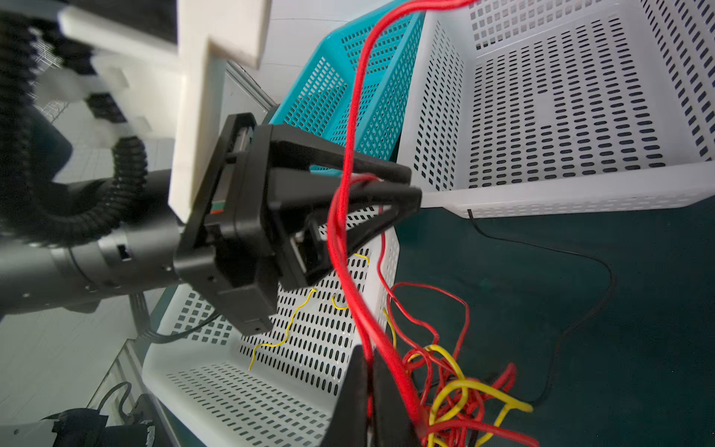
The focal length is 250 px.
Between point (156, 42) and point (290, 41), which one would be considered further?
point (290, 41)

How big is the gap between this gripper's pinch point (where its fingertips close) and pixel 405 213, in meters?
0.077

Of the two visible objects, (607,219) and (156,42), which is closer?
(156,42)

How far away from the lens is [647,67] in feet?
0.872

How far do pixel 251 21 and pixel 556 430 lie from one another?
0.979ft

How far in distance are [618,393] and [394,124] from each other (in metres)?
0.363

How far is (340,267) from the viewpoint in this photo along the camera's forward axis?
0.287ft

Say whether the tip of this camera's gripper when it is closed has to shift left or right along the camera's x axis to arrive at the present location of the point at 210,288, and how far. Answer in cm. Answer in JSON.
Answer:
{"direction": "left", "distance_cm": 5.8}

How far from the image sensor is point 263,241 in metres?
0.096

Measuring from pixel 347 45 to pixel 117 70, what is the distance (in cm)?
54.0

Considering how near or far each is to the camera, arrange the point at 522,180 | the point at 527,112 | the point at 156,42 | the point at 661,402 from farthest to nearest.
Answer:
the point at 527,112
the point at 522,180
the point at 661,402
the point at 156,42

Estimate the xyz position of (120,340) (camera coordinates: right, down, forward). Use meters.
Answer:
(-0.608, 0.285, 0.609)

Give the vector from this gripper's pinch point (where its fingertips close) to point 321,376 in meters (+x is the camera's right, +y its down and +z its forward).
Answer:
(-0.059, 0.135, 0.214)

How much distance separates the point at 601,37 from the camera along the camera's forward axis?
0.311 meters

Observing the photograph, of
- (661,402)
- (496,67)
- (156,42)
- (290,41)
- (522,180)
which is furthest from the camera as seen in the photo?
(290,41)

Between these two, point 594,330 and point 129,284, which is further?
point 594,330

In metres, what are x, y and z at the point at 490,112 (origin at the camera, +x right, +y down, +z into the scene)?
(0.168, -0.135, 0.350)

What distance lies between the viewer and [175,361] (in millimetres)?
356

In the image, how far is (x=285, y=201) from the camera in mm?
106

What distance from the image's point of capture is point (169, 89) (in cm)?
9.0

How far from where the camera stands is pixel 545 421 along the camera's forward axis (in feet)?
0.647

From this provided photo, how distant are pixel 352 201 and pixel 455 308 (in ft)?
0.661

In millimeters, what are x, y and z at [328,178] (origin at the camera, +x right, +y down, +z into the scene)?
(-20, -17, 124)

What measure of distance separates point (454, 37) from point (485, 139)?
171 mm

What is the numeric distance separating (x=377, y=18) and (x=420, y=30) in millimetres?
127

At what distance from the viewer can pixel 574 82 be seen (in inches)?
11.99

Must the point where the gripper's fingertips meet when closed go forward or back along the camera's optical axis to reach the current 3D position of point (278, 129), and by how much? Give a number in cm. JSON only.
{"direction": "forward", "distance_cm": 4.2}
